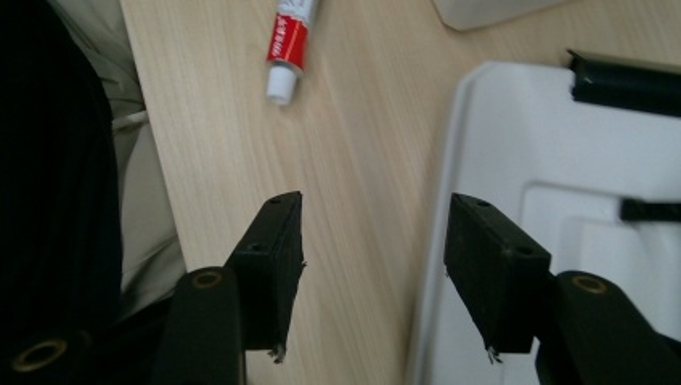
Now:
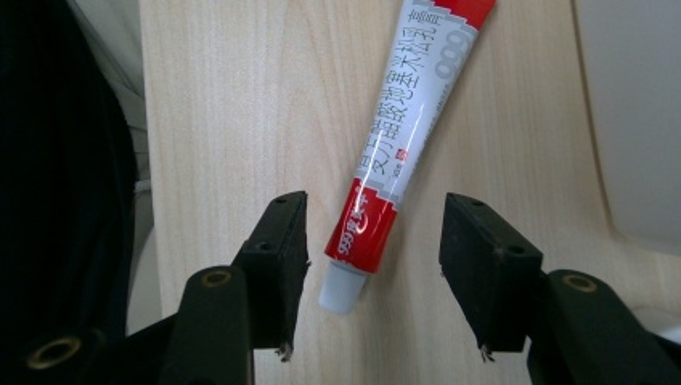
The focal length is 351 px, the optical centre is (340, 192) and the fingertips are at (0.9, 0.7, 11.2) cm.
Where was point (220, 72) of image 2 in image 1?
out of view
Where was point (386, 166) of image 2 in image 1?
[294, 0]
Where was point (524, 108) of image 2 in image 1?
out of view
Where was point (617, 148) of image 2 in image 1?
out of view
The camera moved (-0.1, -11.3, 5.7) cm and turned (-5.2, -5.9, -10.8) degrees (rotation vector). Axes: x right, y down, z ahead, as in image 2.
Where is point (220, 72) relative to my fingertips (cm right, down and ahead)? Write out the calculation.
In image 1: out of view, so can't triangulate
Depth ≈ 15.0 cm
Right of the camera = (x - centre x) * depth / focal length = (220 - 340) * 15.0 / 351 = -5.1 cm
Down from the camera = (y - centre y) * depth / focal length = (72 - 192) * 15.0 / 351 = -5.1 cm
Offset = (right, down, depth) - fingertips = (-5.1, -5.1, 15.0) - (0.9, 0.7, 11.2) = (-6.0, -5.8, 3.8) cm
Between the fingers? no
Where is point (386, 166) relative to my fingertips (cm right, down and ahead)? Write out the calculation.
In image 1: (294, 0)
Lens distortion: small
Corrected for the turn = (294, 0) rotated by (5.2, 5.9, 10.8) degrees = (370, -45)
Parallax in y = -45 - 166 = -211 px
Pixels from centre = -45 - 192 = -237 px
Depth = (focal length * move down - pixels from centre * move ahead) / parallax = (351 * (-11.3) - (-237) * 5.7) / (-211) = (-3966.3 - (-1350.9)) / (-211) = -2615.4 / (-211) = 12.4 cm
Right of the camera = (x - centre x) * depth / focal length = (386 - 340) * 12.4 / 351 = 1.6 cm
Down from the camera = (y - centre y) * depth / focal length = (166 - 192) * 12.4 / 351 = -0.9 cm
Offset = (right, down, depth) - fingertips = (1.6, -0.9, 12.4) - (0.9, 0.7, 11.2) = (0.7, -1.6, 1.2) cm
Between the fingers? no
